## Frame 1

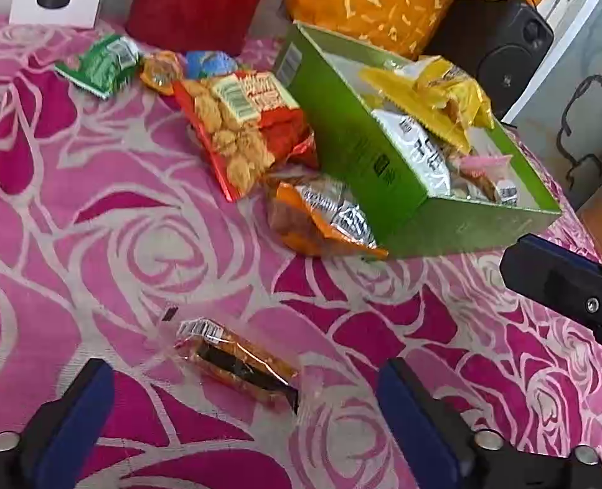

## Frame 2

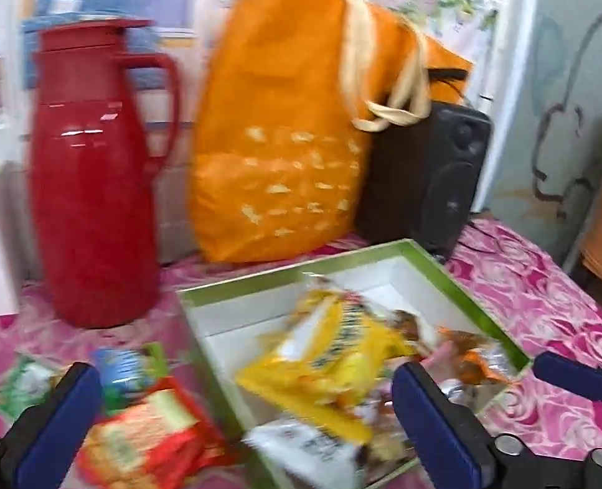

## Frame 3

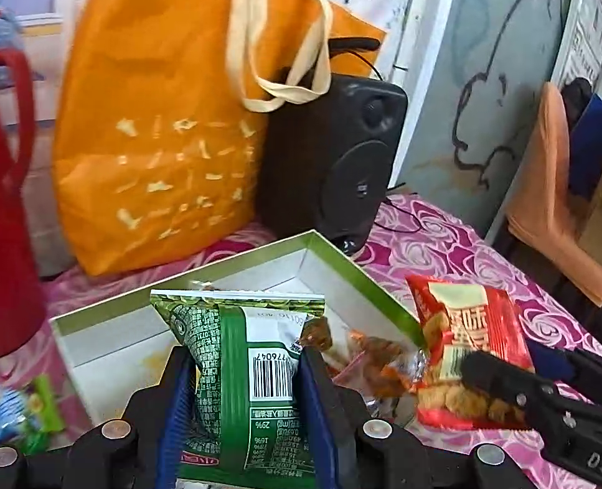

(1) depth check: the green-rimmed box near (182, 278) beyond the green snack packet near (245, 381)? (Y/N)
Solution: Y.
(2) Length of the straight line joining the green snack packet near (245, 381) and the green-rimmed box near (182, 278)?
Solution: Estimated: 22.7cm.
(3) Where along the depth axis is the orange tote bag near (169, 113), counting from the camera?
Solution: It's about 31.9cm away.
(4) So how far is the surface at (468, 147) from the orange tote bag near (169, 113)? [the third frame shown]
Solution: Close to 79.0cm.
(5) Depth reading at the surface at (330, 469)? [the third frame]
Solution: Roughly 6.6cm.
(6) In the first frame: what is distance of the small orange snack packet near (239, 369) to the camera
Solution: The depth is 14.4cm.
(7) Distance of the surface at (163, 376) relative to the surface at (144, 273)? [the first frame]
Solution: It's about 5.1cm.
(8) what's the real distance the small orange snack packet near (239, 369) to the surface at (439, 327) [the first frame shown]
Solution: About 14.9cm apart.
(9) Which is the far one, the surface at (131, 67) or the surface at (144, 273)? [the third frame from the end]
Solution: The surface at (131, 67) is further.
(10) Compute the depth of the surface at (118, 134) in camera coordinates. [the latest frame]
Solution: 28.6cm from the camera.
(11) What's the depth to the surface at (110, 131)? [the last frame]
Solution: About 27.7cm from the camera.
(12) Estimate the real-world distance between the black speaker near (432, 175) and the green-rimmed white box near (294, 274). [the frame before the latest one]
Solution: I'd say 20.3cm.
